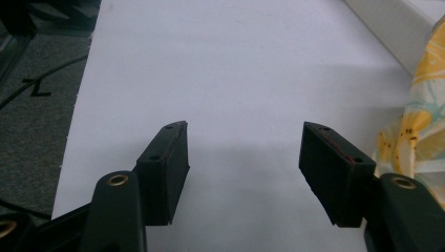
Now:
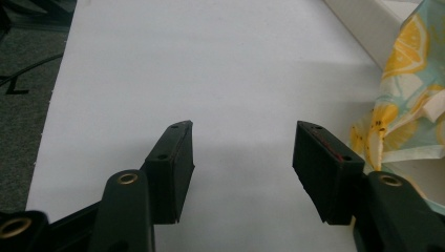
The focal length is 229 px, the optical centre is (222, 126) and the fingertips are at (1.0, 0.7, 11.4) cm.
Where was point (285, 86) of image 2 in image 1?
[305, 90]
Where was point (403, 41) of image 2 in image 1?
[436, 43]
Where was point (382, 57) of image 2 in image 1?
[411, 60]
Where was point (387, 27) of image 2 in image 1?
[415, 29]
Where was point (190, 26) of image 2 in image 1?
[208, 29]
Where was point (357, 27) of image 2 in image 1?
[382, 29]
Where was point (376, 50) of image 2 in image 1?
[403, 53]
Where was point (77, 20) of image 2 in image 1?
[99, 25]
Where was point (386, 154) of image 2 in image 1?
[418, 164]
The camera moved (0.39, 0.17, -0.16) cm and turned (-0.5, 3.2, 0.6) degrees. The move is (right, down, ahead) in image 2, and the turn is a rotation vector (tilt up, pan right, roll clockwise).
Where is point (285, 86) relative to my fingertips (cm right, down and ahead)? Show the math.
Match in image 1: (305, 90)
Lens distortion: small
With the camera's turn undone = (305, 90) rotated by (0.5, -3.2, -0.6) degrees = (291, 88)
Disparity in x = 291 - 285 = 6 px, too small to triangulate
Depth ≈ 17.3 cm
Right of the camera = (x - centre x) · depth / focal length = (285 - 222) · 17.3 / 229 = 4.8 cm
Down from the camera = (y - centre y) · depth / focal length = (86 - 126) · 17.3 / 229 = -3.0 cm
Offset = (right, down, depth) - fingertips = (4.8, -3.0, 17.3) - (1.0, 0.7, 11.4) = (3.8, -3.7, 5.9) cm
Would the fingertips close on that exact spot? no
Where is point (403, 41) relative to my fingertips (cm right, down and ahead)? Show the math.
Match in image 1: (436, 43)
Lens distortion: small, but the shift is too small to rely on once the turn is undone
Depth ≈ 12.2 cm
Right of the camera ≈ 9.8 cm
Down from the camera ≈ -4.6 cm
Offset = (right, down, depth) - fingertips = (9.8, -4.6, 12.2) - (1.0, 0.7, 11.4) = (8.8, -5.3, 0.8) cm
Would the fingertips close on that exact spot? no
